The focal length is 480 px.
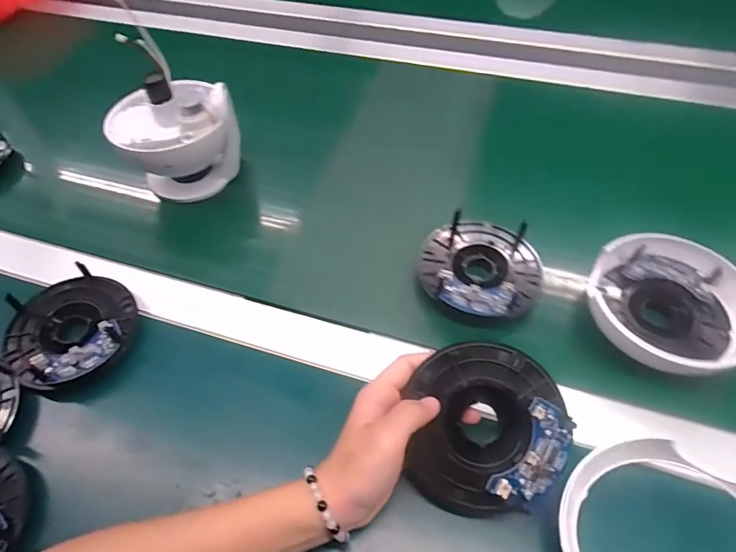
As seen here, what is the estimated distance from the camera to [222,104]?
446 millimetres

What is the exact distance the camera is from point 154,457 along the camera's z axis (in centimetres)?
34.1

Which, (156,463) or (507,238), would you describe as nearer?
(156,463)

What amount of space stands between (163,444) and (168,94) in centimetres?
31.1

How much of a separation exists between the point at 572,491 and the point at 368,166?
0.372 meters

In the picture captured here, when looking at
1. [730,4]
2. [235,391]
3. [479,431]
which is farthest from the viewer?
[730,4]

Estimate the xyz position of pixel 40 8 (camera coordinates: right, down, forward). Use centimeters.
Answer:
(-53.6, -43.7, 75.1)

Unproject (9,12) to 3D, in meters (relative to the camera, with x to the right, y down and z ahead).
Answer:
(-0.546, -0.402, 0.697)

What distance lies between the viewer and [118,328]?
1.218 ft

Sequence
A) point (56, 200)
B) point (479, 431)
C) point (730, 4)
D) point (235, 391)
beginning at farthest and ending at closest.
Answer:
point (56, 200) → point (730, 4) → point (235, 391) → point (479, 431)

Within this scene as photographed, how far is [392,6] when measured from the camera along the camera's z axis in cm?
110.9

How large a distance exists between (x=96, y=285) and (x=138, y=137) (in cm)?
14.7

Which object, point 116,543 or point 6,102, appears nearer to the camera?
point 116,543

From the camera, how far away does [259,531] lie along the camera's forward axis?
270 millimetres

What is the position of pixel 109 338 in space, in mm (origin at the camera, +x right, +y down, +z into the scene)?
(-204, 49, 365)

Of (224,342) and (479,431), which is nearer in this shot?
(479,431)

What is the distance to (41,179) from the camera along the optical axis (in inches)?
43.73

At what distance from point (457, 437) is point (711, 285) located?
0.254 metres

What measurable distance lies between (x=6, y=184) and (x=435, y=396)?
54.0 cm

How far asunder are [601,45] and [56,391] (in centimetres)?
77.6

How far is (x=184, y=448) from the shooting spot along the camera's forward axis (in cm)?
34.4

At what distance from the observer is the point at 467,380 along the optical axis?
31.4 cm

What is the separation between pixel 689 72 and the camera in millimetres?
662
